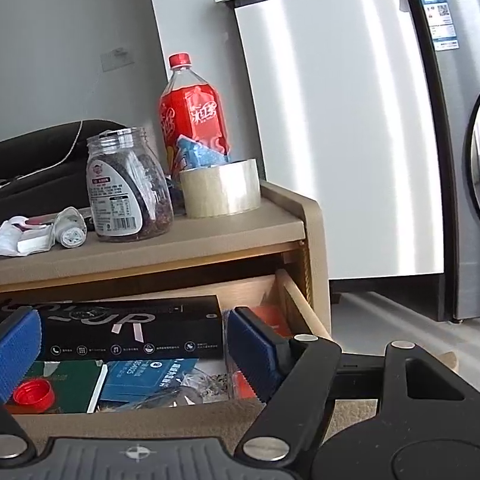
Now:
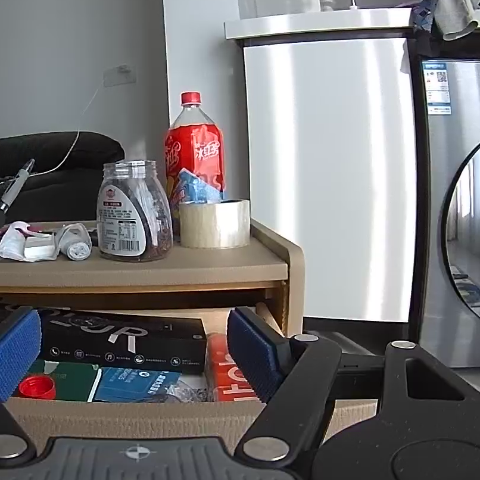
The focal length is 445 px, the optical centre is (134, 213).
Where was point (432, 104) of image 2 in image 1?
[437, 40]
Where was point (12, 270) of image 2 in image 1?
[5, 267]
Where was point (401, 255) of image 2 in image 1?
[427, 202]
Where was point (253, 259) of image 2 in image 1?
[265, 221]
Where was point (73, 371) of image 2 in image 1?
[75, 370]
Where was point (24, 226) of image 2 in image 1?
[22, 221]
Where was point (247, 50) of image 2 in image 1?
[238, 11]
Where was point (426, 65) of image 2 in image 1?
[425, 0]
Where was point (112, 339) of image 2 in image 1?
[115, 330]
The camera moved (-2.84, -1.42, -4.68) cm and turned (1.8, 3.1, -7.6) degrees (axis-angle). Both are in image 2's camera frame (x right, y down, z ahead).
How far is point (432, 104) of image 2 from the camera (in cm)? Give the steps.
In image 1: (437, 40)
Lens distortion: too large to triangulate
Depth by eye: about 87.1 cm
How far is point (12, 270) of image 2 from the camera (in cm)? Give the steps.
In image 1: (5, 267)
Lens distortion: too large to triangulate
Depth by eye: about 44.7 cm
